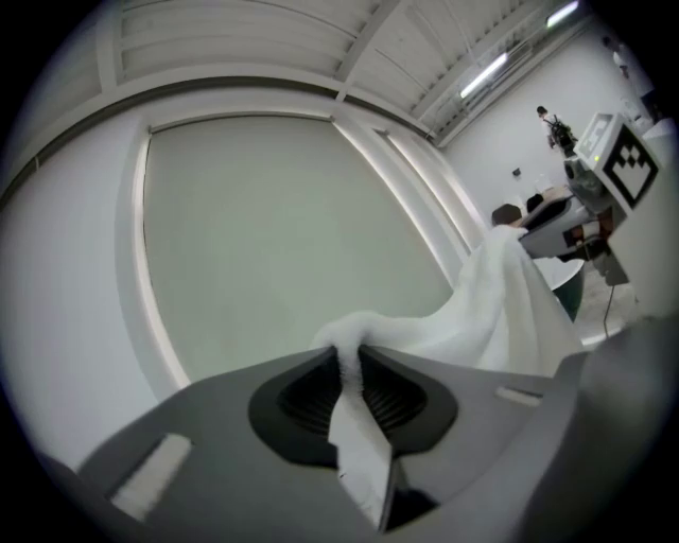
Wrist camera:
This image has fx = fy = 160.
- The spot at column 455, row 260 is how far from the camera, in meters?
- Around 1.072 meters.
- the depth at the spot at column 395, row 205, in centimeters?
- Looks like 114.3 centimeters.
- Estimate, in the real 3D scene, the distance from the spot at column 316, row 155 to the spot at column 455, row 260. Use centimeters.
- 125.9 centimeters
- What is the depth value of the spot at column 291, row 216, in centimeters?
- Roughly 67.7 centimeters from the viewpoint.
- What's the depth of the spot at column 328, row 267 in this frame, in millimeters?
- About 674 millimeters from the camera.
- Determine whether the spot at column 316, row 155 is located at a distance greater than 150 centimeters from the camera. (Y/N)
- N
